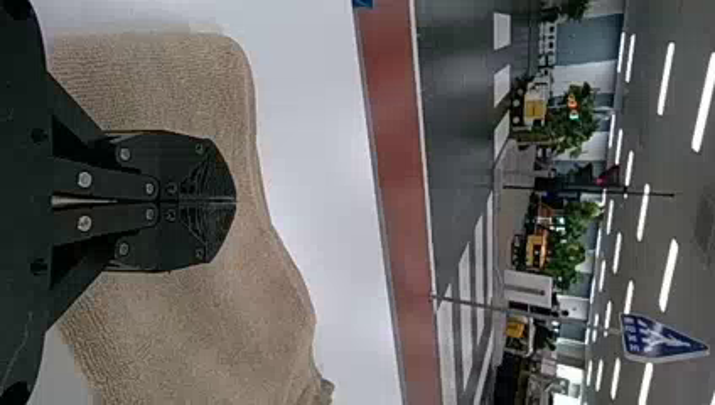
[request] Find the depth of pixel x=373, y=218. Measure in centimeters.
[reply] 52.3 centimeters
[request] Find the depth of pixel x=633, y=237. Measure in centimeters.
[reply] 817.9 centimeters
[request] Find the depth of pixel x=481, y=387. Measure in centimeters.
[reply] 673.2 centimeters
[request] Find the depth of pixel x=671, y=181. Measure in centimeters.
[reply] 601.1 centimeters
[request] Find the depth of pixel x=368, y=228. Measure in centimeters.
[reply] 51.3 centimeters
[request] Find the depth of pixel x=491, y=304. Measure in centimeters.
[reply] 701.3 centimeters
